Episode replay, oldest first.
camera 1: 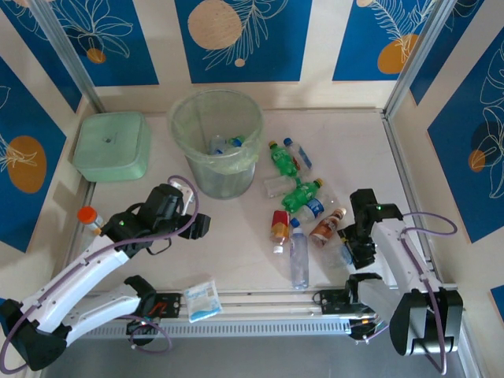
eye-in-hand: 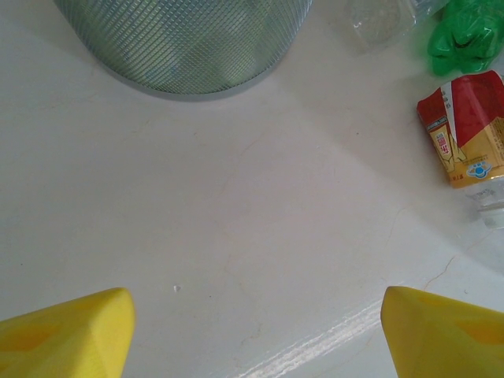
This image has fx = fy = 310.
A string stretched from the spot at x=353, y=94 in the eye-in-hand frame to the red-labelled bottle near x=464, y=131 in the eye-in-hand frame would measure 102 mm.
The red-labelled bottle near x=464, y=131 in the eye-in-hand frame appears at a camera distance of 259 mm.
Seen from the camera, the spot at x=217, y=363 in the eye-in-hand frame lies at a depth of 237 mm.
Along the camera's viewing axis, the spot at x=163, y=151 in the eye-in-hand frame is 264 mm out.
